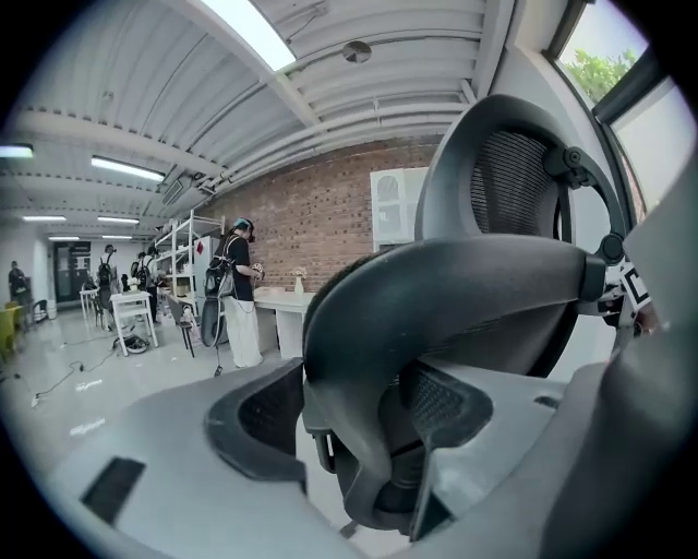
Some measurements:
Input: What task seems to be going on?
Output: A person wearing a backpack and headgear is handling something at a white table.
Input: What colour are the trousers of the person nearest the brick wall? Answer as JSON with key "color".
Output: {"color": "white"}
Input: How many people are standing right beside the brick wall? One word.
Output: One
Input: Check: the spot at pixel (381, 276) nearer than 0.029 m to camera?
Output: No.
